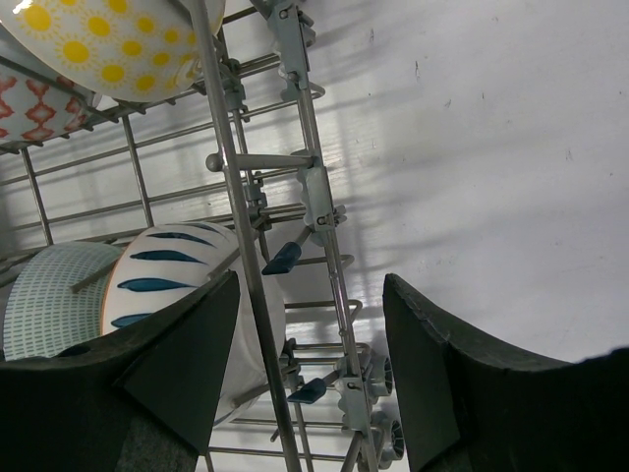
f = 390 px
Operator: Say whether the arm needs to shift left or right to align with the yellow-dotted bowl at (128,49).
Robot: Left.
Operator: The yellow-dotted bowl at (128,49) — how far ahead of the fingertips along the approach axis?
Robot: 0.088 meters.
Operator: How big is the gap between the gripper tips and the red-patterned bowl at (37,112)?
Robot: 0.198 meters.
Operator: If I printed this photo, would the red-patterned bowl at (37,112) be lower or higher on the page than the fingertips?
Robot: Higher.
